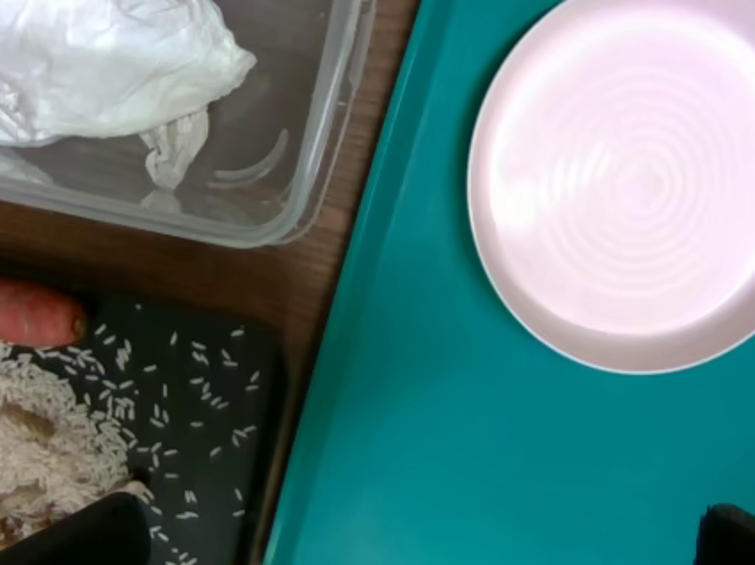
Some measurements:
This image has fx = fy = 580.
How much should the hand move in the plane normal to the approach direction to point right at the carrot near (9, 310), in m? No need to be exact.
Left: 0.18 metres, down: 0.03 metres
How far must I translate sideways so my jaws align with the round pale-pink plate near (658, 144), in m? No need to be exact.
Right: 0.12 metres
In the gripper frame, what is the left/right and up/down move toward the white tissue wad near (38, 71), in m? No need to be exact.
Left: 0.15 metres, up: 0.06 metres
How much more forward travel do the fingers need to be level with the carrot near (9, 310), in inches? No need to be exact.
Around 6 inches
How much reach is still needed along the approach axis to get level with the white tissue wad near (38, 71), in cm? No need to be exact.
Around 17 centimetres
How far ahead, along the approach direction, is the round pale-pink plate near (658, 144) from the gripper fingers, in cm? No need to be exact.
Around 22 centimetres
